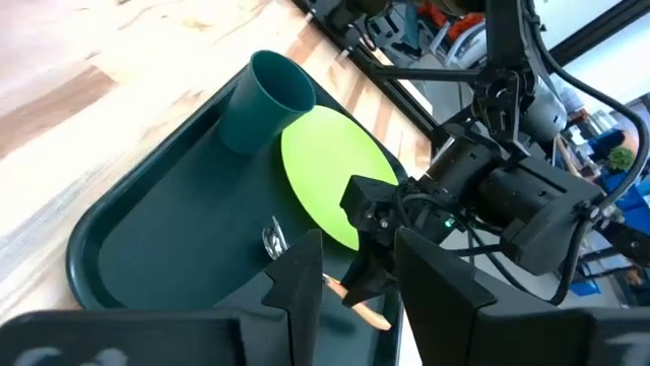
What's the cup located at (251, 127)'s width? 7.0 centimeters.
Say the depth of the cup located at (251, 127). 35.2 centimeters.
